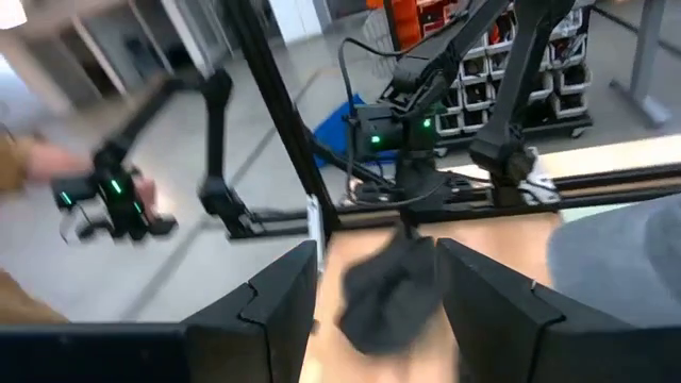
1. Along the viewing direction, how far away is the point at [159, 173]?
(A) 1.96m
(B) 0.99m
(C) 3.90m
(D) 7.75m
(C)
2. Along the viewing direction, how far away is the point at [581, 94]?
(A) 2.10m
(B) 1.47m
(A)
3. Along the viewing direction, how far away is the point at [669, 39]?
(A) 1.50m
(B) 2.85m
(B)
